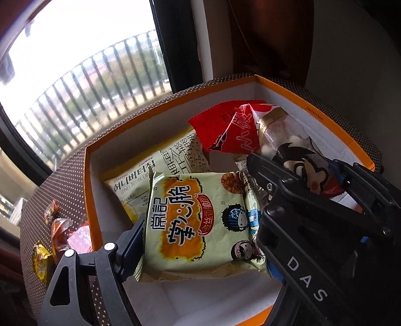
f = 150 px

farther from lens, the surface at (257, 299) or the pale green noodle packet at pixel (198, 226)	the surface at (257, 299)
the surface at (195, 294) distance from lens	14 centimetres
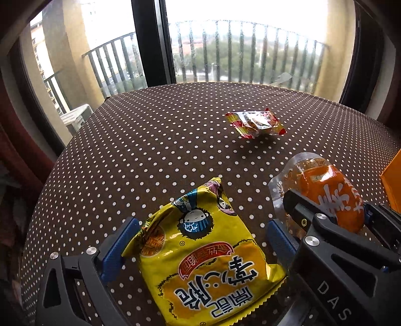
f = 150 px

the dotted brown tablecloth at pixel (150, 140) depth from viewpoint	16 centimetres
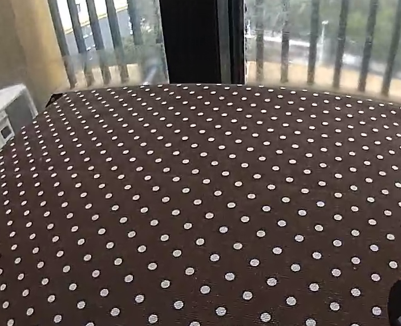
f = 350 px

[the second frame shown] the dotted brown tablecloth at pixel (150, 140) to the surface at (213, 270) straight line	14 centimetres
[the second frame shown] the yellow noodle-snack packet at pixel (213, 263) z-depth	6 centimetres
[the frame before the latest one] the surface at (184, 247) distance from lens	7 centimetres
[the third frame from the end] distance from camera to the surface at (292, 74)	41 centimetres
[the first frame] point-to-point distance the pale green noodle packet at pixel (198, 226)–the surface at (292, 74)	60 centimetres
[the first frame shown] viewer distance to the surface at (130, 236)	8 centimetres
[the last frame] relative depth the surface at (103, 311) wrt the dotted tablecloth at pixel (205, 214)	-3 centimetres
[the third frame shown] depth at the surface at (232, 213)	15 centimetres
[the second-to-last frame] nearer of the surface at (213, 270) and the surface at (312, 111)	the surface at (213, 270)
